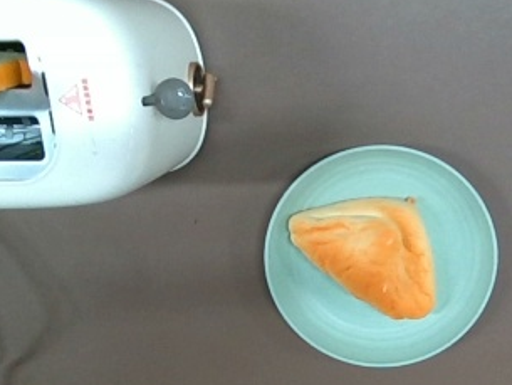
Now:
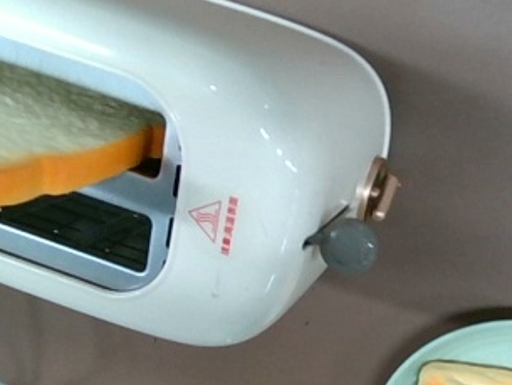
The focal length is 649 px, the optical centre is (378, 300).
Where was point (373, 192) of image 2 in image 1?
[197, 87]
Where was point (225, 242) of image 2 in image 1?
[89, 112]
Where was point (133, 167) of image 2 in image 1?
[13, 86]
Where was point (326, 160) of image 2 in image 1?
[139, 45]
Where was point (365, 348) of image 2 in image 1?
[245, 225]
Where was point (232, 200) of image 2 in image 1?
[83, 81]
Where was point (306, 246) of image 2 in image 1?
[145, 104]
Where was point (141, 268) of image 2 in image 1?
[41, 157]
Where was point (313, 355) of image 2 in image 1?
[209, 245]
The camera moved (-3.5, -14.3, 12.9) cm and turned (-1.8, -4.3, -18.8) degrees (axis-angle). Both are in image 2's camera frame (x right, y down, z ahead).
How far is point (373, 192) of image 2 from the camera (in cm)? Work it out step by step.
Match in image 1: (197, 87)
Lens distortion: small
With the camera's turn undone = (197, 87) rotated by (1.8, 4.3, 18.8) degrees = (327, 28)
Parallax in y = 28 − 192 = -164 px
Pixels from centre = 28 − 300 = -272 px
Depth = (focal length × move down − pixels from centre × move ahead) ÷ parallax = (649 × (-14.3) − (-272) × 12.9) ÷ (-164) = (-9280.7 − (-3508.8)) ÷ (-164) = -5771.9 ÷ (-164) = 35.2 cm
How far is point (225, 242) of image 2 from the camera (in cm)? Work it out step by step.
Match in image 1: (89, 112)
Lens distortion: small
With the camera's turn undone = (89, 112) rotated by (1.8, 4.3, 18.8) degrees = (219, 21)
Parallax in y = 21 − 242 = -221 px
Pixels from centre = 21 − 300 = -279 px
Depth = (focal length × move down − pixels from centre × move ahead) ÷ parallax = (649 × (-14.3) − (-279) × 12.9) ÷ (-221) = (-9280.7 − (-3599.1)) ÷ (-221) = -5681.6 ÷ (-221) = 25.7 cm
